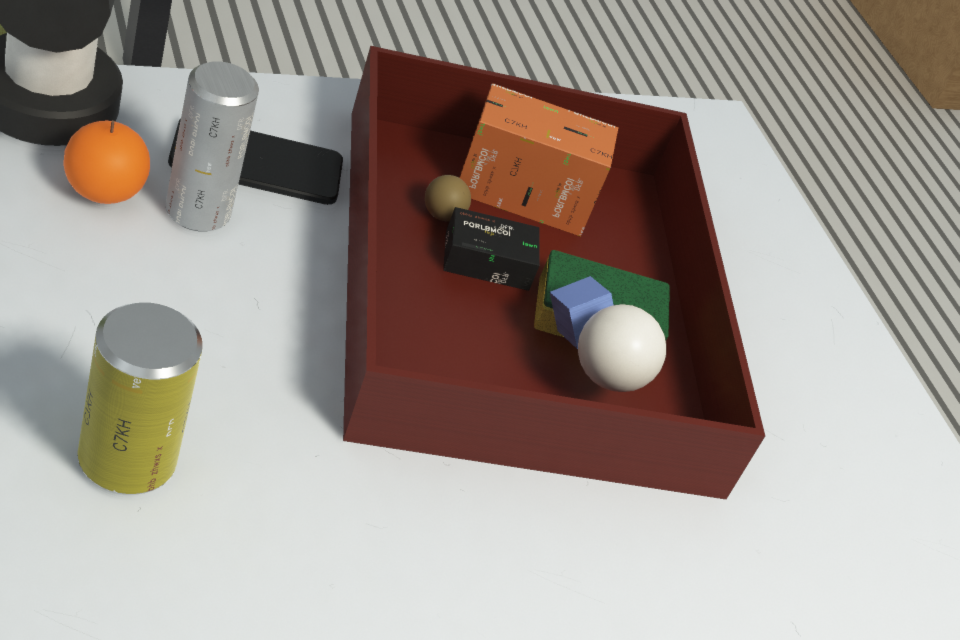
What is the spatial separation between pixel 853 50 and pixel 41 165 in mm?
2587

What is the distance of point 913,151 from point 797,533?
7.263ft

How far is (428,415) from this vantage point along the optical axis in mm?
1068

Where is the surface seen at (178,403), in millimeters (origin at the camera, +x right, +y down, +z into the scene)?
(-191, 53, 947)

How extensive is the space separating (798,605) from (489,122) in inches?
18.62

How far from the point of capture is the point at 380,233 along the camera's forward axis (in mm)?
1256

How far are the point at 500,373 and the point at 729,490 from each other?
198 mm

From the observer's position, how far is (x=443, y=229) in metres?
1.28

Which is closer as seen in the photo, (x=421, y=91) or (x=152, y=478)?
(x=152, y=478)

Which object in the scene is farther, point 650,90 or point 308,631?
point 650,90

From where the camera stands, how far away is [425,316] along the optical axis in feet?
3.93

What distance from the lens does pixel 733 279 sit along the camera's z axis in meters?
1.35

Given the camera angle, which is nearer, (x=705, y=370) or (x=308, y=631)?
(x=308, y=631)

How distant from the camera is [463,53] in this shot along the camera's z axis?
296.8 centimetres

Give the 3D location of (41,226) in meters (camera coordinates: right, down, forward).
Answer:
(-0.338, -0.072, 1.153)

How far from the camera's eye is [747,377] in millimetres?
1142

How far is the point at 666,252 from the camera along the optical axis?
4.423 feet
